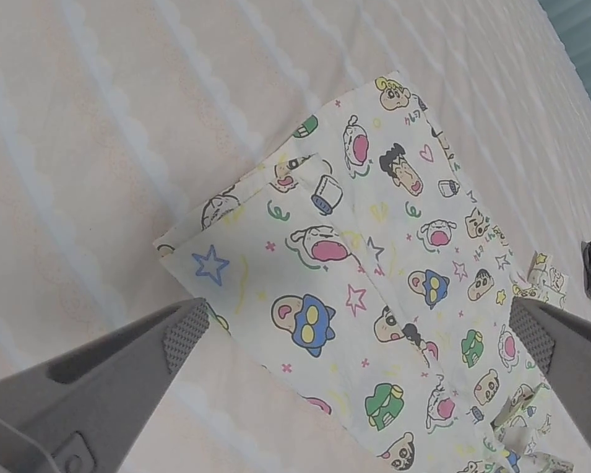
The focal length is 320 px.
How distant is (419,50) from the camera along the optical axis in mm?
373

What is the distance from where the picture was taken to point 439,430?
0.32 m

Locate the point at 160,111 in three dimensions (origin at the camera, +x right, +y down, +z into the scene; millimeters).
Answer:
(-108, -91, 232)

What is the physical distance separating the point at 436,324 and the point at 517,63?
595mm

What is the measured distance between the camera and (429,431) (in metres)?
0.31

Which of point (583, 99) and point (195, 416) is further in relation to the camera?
point (583, 99)

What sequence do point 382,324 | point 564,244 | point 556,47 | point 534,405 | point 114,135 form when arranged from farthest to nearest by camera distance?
point 556,47
point 564,244
point 534,405
point 382,324
point 114,135

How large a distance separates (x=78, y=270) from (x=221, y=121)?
0.15m

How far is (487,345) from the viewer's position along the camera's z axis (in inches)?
15.06

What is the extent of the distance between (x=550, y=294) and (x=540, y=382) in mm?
156

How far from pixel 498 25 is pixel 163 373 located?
0.80m

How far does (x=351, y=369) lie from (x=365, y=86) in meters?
0.28

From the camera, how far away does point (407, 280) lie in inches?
12.70

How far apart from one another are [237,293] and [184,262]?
43 mm

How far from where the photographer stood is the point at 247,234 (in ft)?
0.79

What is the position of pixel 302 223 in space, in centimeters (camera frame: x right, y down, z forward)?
(0.6, -1.1, 26.8)

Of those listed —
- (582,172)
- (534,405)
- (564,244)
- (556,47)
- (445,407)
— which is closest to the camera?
(445,407)

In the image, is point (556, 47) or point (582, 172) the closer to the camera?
point (582, 172)

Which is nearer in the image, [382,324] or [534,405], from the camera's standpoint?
[382,324]

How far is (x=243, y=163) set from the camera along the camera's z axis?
0.26m

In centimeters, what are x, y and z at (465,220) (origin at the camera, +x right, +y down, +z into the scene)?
(21.1, -1.3, 37.2)

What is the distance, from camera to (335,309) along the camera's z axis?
0.27 metres

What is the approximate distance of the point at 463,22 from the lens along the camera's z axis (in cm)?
43.7
